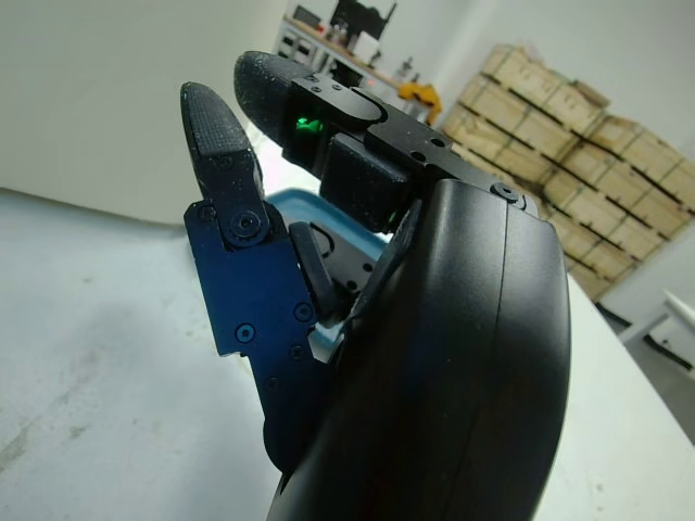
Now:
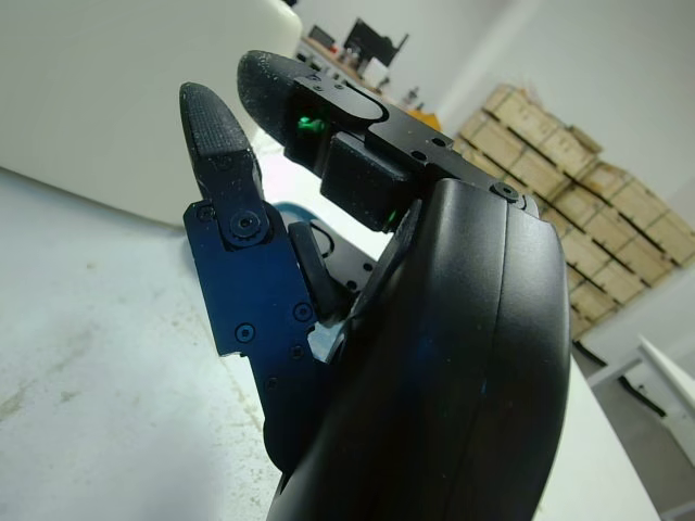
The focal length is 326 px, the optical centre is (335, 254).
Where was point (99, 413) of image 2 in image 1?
[115, 446]
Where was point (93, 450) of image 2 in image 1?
[113, 490]
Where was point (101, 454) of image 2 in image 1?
[123, 493]
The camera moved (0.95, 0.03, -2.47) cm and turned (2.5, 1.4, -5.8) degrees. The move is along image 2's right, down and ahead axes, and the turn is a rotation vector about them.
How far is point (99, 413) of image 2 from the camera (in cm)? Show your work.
In image 1: (115, 446)
Lens distortion: small
Corrected for the turn = (115, 446) rotated by (-2.5, -1.4, 5.8) degrees = (77, 444)
Shift in y = 444 - 413 = 31 px
Pixels from centre = 444 - 254 = 190 px
Depth = (focal length * move down - pixels from centre * move ahead) / shift = (326 * 0.03 - 190 * (-2.47)) / 31 = (9.78 - (-469.3)) / 31 = 479.08 / 31 = 15.5 cm
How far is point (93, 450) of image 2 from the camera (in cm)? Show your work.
In image 1: (113, 490)
Lens distortion: small
Corrected for the turn = (113, 490) rotated by (-2.5, -1.4, 5.8) degrees = (69, 491)
Shift in y = 491 - 450 = 41 px
Pixels from centre = 491 - 254 = 237 px
Depth = (focal length * move down - pixels from centre * move ahead) / shift = (326 * 0.03 - 237 * (-2.47)) / 41 = (9.78 - (-585.39)) / 41 = 595.17 / 41 = 14.5 cm
